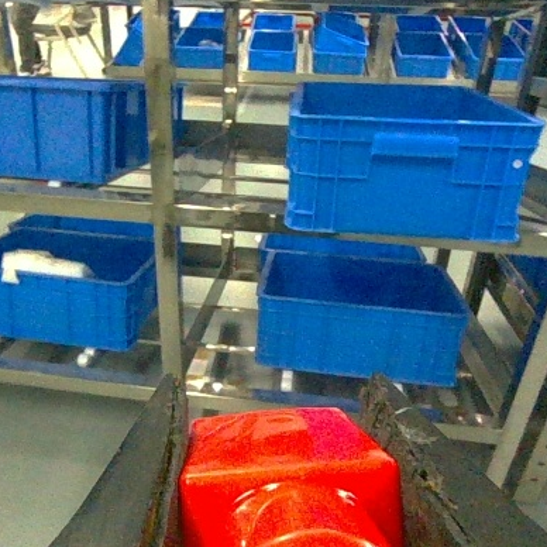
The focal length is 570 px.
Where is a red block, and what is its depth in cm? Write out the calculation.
Position in the image: (291, 498)
Edge pixels: (182, 501), (399, 501)
Size in pixels = 399 − 182 = 217 px
True size ≈ 3.0 cm
Depth = focal length × true size ÷ size in pixels = 570 × 3.0 ÷ 217 = 7.9 cm
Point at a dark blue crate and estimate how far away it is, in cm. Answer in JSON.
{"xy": [99, 312], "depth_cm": 122.0}
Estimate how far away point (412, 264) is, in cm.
138.8
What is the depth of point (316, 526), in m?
0.07
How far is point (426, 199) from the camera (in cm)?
75.6
